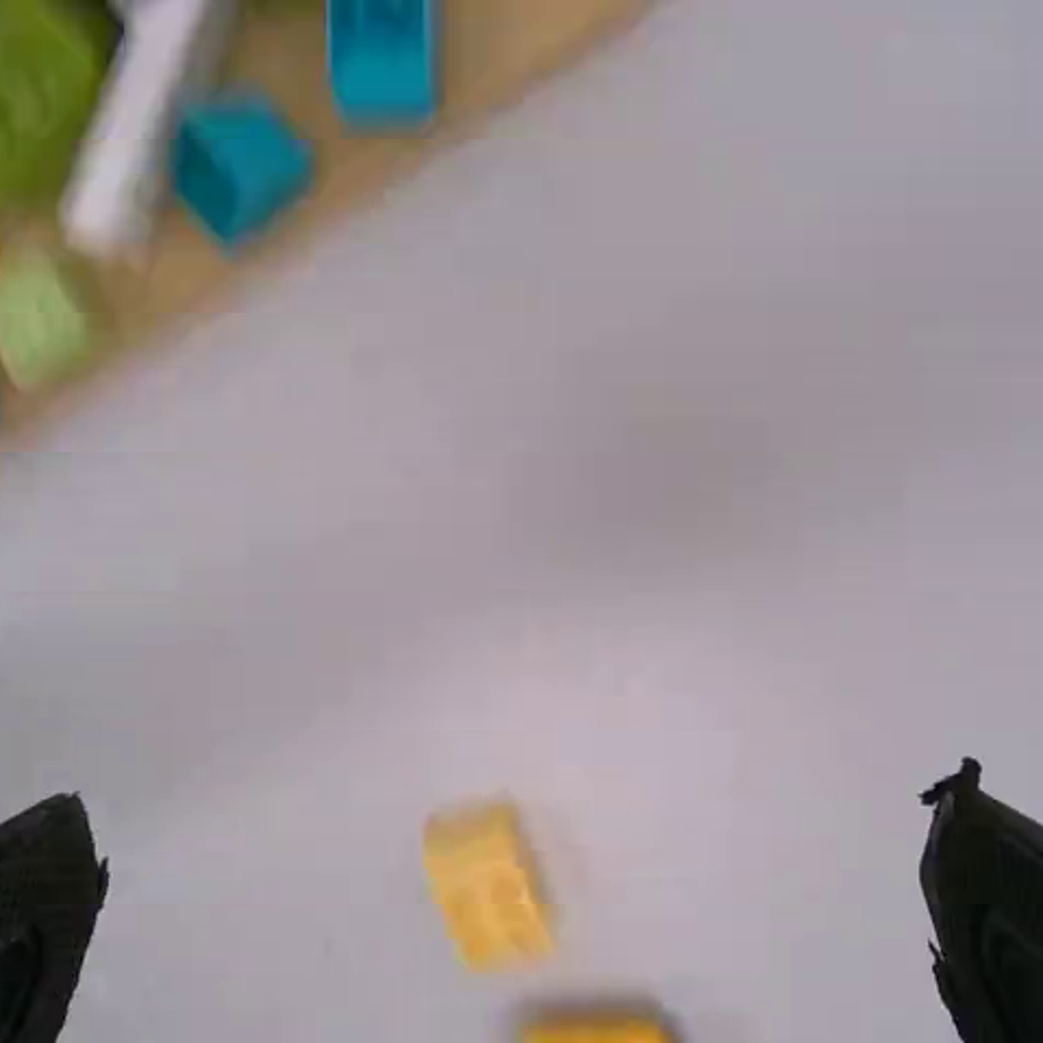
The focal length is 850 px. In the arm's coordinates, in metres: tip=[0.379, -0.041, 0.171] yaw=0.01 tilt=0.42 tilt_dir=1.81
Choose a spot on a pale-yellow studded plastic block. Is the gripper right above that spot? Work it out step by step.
Pale-yellow studded plastic block: pixel (481, 874)
Spot straight below the gripper: (568, 604)
Gap right in the image ≈ -0.030 m
Gap up in the image ≈ -0.093 m
Image right, in the arm's axes = (cos(yaw), sin(yaw)) = (cos(0.01), sin(0.01)) = (1.000, 0.010)
Image up, in the arm's axes = (-sin(yaw), cos(yaw)) = (-0.010, 1.000)
Move = gap right · image right + gap up · image up = -0.030 · (1.000, 0.010) + (-0.093) · (-0.010, 1.000) = (-0.029, -0.093) m
Target = tip + move = (0.379, -0.041) + (-0.029, -0.093) = (0.350, -0.134) m
Length of the move = √((-0.029)² + (-0.093)²) = 0.097 m
Lined up (within 0.02 m)? 0.097 ≥ 0.02, so no
